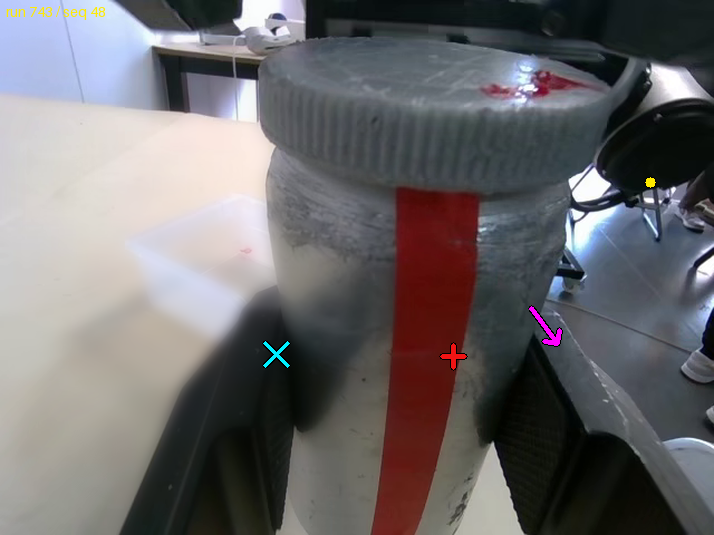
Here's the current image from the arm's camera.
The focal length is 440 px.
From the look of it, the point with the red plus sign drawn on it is 62mm from the camera.
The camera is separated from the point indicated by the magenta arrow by 70mm.
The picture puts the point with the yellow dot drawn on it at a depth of 266mm.
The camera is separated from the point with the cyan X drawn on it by 69mm.
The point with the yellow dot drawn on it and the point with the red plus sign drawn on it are 271mm apart.
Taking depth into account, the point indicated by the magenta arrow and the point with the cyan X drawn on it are 44mm apart.
